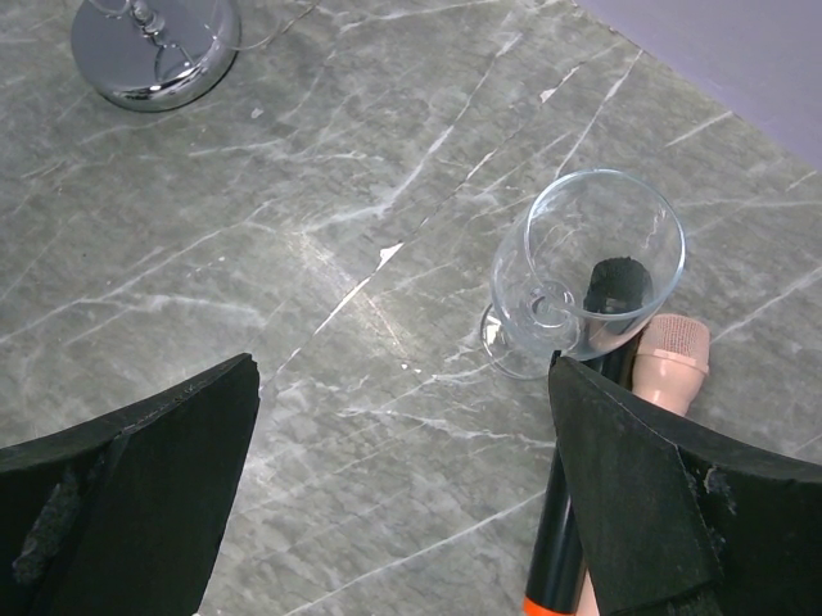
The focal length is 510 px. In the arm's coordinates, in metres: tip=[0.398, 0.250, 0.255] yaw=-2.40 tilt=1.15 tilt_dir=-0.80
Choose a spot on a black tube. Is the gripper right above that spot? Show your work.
Black tube: pixel (620, 281)
Where the gripper would land: (431, 416)
Error right in the picture ≈ 0.131 m
Error up in the picture ≈ 0.089 m
Picture right, in the arm's axes = (cos(yaw), sin(yaw)) = (cos(-2.40), sin(-2.40)) = (-0.737, -0.675)
Picture up, in the arm's axes = (-sin(yaw), cos(yaw)) = (0.675, -0.737)
Move = error right × picture right + error up × picture up = 0.131 × (-0.737, -0.675) + 0.089 × (0.675, -0.737) = (-0.036, -0.154) m
Target = tip + move = (0.398, 0.250) + (-0.036, -0.154) = (0.362, 0.096) m
Distance to move = √((-0.036)² + (-0.154)²) = 0.158 m
Lined up (within 0.02 m)? 0.158 ≥ 0.02, so no
